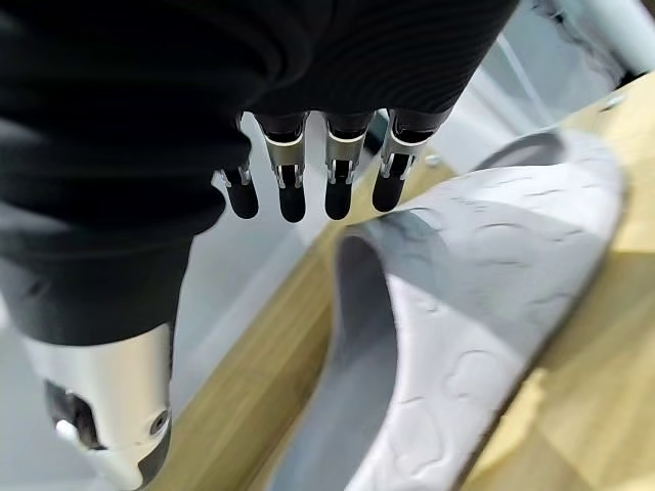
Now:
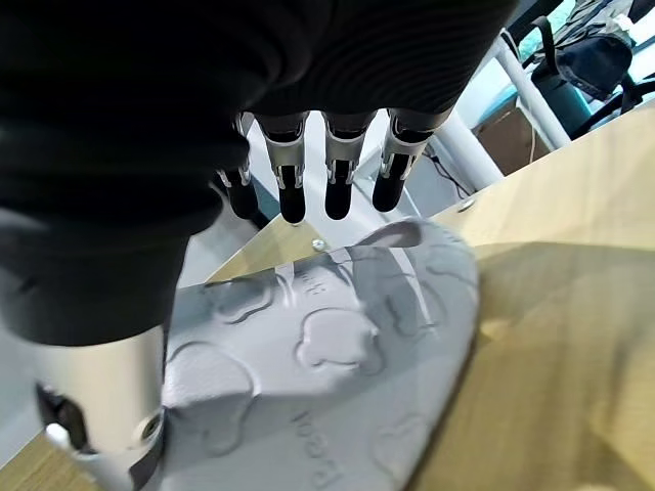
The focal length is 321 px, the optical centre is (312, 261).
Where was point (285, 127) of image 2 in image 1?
on the gripper
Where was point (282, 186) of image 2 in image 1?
on the gripper
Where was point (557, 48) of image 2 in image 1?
out of view
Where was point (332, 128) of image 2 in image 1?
on the gripper
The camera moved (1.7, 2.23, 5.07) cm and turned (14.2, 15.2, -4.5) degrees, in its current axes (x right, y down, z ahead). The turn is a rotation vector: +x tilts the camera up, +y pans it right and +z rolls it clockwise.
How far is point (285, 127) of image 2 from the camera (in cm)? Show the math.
In image 1: it moves with the camera, so can't triangulate
Estimated depth ~ 12.5 cm
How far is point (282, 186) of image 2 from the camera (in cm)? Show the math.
In image 1: it moves with the camera, so can't triangulate
Estimated depth ~ 16.4 cm
